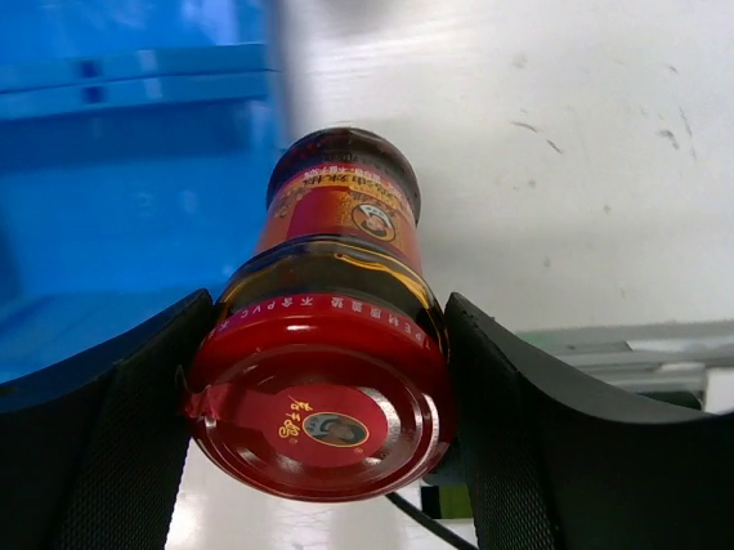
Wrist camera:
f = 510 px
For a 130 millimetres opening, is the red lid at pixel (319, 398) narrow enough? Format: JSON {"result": true}
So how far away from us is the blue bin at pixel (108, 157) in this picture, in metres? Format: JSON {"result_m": 0.343}
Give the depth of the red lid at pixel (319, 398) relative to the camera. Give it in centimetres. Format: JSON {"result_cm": 11.1}
